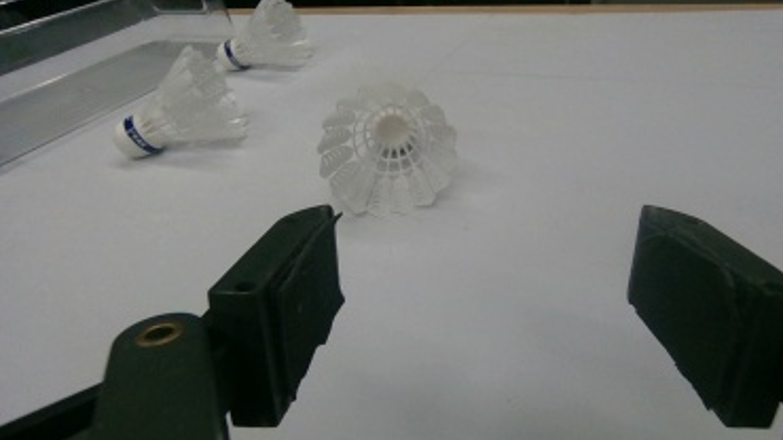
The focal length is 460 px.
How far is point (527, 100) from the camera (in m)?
0.305
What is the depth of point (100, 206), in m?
0.264
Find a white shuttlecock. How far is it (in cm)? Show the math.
Position in the image: (388, 144)
Edges: (318, 150), (453, 150)
Span in the image = 453 - 318 = 135 px
Physical span ≈ 6.2 cm
Depth = focal length * physical span / span in the image = 460 * 6.2 / 135 = 21.1 cm
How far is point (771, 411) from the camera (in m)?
0.074
